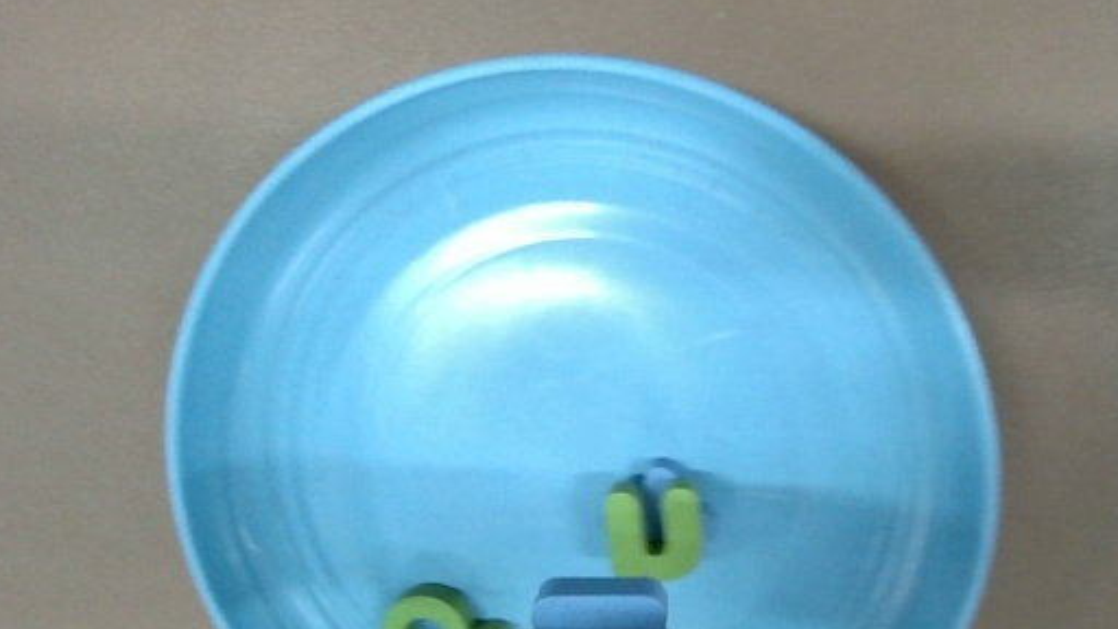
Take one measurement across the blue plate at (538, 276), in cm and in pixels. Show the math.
Actual size: about 19.3 cm
Opposite edges: (168, 414), (992, 410)
Apparent size = sqrt((992 - 168)^2 + (414 - 410)^2) = 824 px
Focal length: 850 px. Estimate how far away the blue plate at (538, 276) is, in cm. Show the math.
Depth = focal length * actual size / apparent size = 850 * 19.3 / 824 = 19.9 cm
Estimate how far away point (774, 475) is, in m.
0.218
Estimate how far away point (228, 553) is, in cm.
21.9
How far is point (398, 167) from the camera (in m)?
0.200
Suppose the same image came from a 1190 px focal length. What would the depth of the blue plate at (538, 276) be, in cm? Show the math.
Depth = focal length * actual size / apparent size = 1190 * 19.3 / 824 = 27.9 cm
